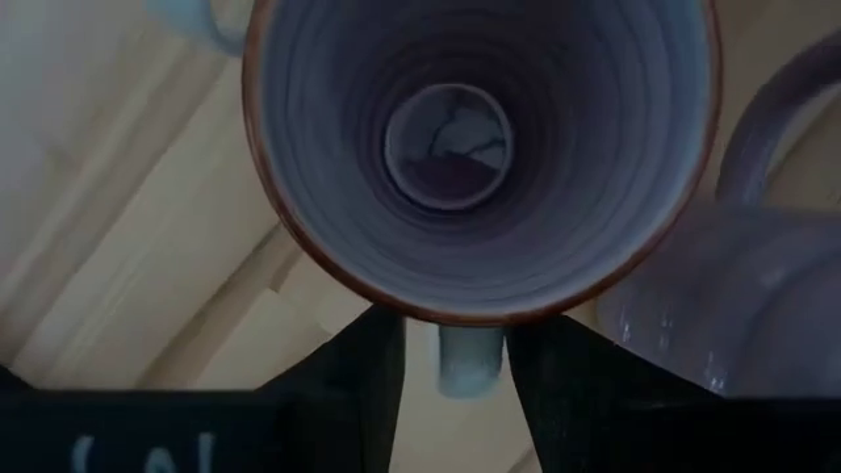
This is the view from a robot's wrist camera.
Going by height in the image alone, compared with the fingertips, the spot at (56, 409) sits lower.
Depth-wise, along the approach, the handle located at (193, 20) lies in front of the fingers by 91mm.
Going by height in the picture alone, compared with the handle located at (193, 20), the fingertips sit lower.
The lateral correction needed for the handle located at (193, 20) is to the left.
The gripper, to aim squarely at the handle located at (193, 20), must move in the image up.
